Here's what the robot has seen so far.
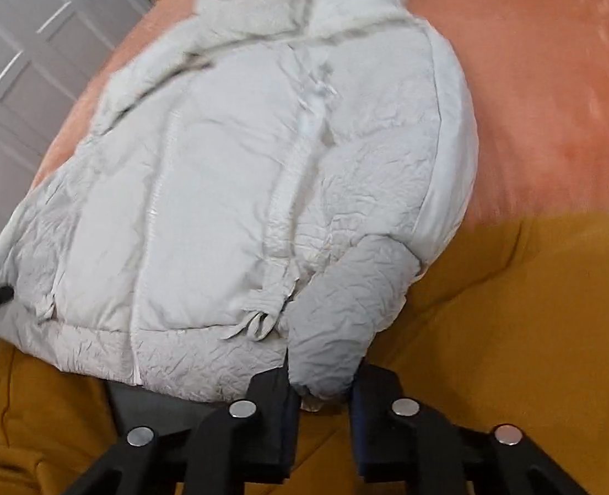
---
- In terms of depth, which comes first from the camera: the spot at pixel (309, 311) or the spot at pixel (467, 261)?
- the spot at pixel (309, 311)
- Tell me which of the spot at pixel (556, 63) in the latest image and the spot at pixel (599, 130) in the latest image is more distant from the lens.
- the spot at pixel (556, 63) in the latest image
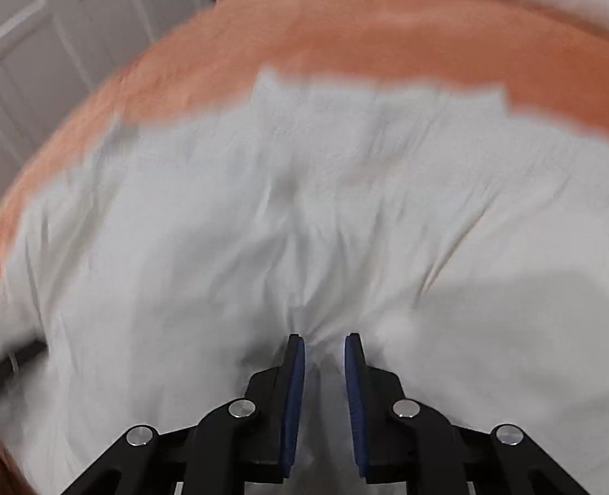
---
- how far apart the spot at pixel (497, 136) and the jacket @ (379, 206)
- approx. 0.122 m
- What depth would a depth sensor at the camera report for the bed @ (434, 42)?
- approx. 0.390 m
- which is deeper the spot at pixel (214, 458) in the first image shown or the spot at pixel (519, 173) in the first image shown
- the spot at pixel (519, 173) in the first image shown
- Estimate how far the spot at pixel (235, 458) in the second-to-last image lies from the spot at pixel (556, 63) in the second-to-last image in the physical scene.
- approx. 0.350 m
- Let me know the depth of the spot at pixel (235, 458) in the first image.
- approx. 0.065 m
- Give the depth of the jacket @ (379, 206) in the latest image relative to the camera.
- approx. 0.184 m
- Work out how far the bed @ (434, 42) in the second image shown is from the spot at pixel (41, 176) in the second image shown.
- approx. 0.598 m
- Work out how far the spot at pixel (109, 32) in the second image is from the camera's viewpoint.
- approx. 1.007 m
